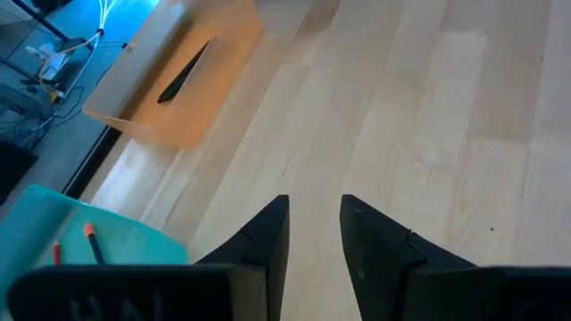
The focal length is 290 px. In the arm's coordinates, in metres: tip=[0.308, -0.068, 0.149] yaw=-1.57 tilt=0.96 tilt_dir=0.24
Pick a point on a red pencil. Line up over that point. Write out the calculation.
Red pencil: at (56, 244)
Spot straight below the gripper: (363, 286)
Gap right in the picture ~ -0.405 m
Gap up in the picture ~ 0.073 m
Picture right, in the arm's axes = (cos(yaw), sin(yaw)) = (cos(-1.57), sin(-1.57)) = (0.001, -1.000)
Picture up, in the arm's axes = (-sin(yaw), cos(yaw)) = (1.000, 0.001)
Move = gap right * picture right + gap up * picture up = -0.405 * (0.001, -1.000) + 0.073 * (1.000, 0.001) = (0.073, 0.405) m
Target = tip + move = (0.308, -0.068) + (0.073, 0.405) = (0.381, 0.337) m
Distance to move = sqrt(0.073**2 + 0.405**2) = 0.412 m
Lined up before the move (within 0.02 m)? 0.412 >= 0.02, so no
